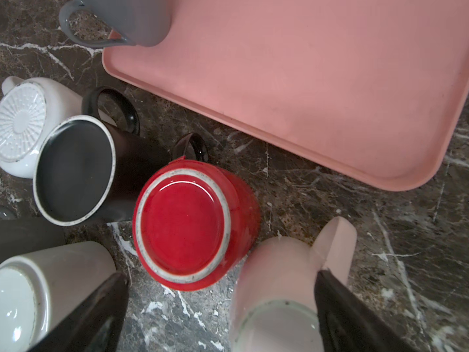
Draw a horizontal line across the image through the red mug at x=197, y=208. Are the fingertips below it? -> Yes.
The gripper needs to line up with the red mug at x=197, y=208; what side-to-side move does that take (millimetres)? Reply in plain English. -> The lateral shift required before the jaws line up with the red mug at x=197, y=208 is 16 mm to the left.
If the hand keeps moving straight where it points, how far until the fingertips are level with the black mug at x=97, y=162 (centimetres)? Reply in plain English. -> The remaining forward travel before the fingers are even with the black mug at x=97, y=162 is 8.1 cm.
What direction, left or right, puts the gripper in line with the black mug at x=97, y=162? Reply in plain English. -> To center on the black mug at x=97, y=162, the arm must translate left.
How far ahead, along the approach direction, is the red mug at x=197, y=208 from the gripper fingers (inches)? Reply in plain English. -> The fingertips would draw even with the red mug at x=197, y=208 after a forward move of 2.2 in.
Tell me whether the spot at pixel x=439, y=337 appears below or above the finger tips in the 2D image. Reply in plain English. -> In the 2D image, the spot at pixel x=439, y=337 is below the finger tips.
